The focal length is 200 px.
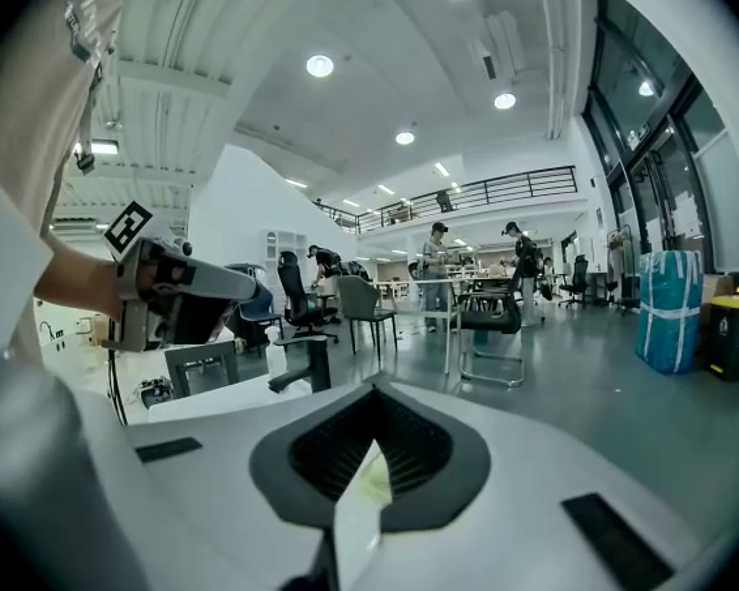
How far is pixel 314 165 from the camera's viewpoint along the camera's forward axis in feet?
22.02

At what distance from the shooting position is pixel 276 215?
12.210 ft

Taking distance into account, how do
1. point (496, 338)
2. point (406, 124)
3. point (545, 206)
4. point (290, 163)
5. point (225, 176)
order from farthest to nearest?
point (290, 163) → point (406, 124) → point (545, 206) → point (225, 176) → point (496, 338)

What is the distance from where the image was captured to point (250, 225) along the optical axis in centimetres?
320.4

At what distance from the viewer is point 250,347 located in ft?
7.40

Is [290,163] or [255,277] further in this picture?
[290,163]

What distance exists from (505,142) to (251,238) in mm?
7310

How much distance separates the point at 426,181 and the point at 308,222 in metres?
5.92

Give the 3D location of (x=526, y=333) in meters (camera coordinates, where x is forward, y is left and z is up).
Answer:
(2.173, -2.091, -0.526)

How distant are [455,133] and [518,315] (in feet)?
22.40

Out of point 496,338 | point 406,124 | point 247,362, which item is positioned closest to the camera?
point 247,362

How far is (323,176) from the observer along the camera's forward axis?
7678mm

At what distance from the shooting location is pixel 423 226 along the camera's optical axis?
5875 mm

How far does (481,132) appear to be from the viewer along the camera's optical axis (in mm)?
4444

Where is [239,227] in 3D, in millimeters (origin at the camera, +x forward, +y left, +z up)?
(3000, 2300, 1176)

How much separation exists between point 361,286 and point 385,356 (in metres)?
0.81

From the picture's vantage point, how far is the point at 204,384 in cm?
106.6

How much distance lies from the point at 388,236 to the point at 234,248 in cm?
495.5

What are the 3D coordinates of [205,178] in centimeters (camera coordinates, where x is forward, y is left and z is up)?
(206.0, 235.8, 164.6)

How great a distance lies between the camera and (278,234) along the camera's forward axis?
3.75 metres

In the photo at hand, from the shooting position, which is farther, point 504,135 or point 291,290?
point 504,135

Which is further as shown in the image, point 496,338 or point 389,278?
point 389,278

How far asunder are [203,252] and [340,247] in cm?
361.7
